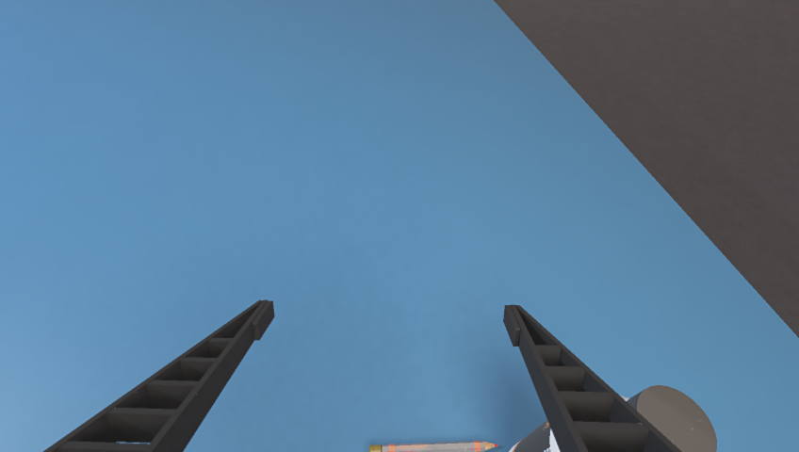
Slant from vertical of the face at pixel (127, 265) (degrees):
90
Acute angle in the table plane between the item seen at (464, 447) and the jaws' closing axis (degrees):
5
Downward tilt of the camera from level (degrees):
49
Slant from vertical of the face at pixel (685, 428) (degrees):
90
